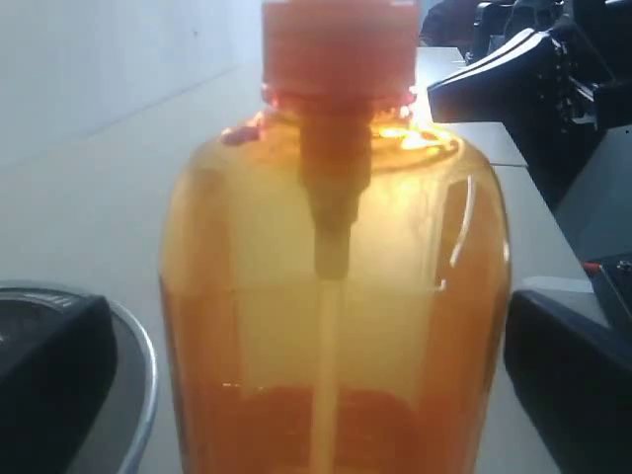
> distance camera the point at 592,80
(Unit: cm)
Around 24.9 centimeters.
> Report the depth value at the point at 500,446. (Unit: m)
The camera is 0.274 meters from the point at 500,446.
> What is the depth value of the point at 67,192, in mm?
Roughly 568 millimeters from the viewpoint.
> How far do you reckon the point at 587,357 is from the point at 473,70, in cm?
I'd say 23.4 centimeters.
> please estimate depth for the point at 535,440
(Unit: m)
Somewhere near 0.104 meters.
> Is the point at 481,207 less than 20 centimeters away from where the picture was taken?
no
